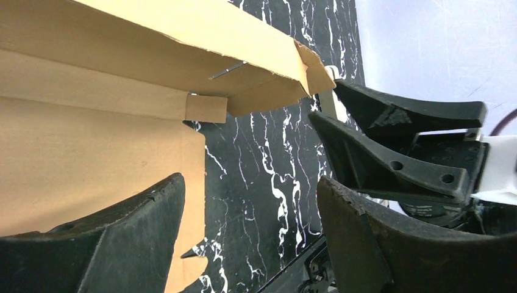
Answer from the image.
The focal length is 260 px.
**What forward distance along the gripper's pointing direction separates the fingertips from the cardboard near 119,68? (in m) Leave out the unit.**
0.091

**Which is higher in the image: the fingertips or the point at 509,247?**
the fingertips

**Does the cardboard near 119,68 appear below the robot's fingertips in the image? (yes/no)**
no

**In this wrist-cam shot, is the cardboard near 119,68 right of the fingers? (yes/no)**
no

